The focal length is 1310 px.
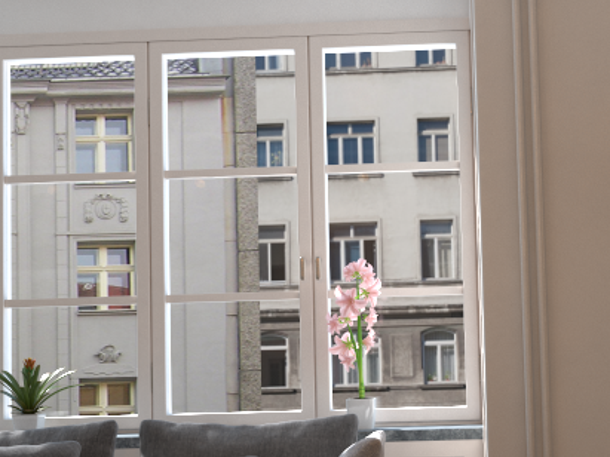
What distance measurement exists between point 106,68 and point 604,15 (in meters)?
59.7

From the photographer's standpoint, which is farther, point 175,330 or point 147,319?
point 175,330

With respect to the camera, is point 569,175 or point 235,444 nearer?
point 569,175

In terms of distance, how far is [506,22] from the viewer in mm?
4585

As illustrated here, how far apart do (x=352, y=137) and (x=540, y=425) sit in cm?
5690

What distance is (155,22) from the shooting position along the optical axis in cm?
574

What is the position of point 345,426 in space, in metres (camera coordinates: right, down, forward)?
(0.15, 0.74, 4.86)

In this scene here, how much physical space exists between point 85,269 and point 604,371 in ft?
193

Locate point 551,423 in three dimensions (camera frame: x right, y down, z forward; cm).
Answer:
(84, 67, 442)

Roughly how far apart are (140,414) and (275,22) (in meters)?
1.76

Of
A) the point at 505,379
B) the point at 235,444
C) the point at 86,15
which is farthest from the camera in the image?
the point at 86,15

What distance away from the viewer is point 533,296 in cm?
448

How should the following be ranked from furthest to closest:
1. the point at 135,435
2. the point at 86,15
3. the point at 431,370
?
the point at 431,370
the point at 86,15
the point at 135,435

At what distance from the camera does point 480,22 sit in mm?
4598

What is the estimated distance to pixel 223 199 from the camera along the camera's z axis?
61217 millimetres

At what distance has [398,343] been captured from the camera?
194 ft

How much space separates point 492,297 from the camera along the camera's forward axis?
449 cm

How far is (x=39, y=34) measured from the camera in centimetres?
579

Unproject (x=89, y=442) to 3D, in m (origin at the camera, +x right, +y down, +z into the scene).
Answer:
(-0.80, 0.80, 4.97)

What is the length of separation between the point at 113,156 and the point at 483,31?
2315 inches

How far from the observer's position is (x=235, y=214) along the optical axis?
61.0 m

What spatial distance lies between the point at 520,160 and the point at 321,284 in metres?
1.32
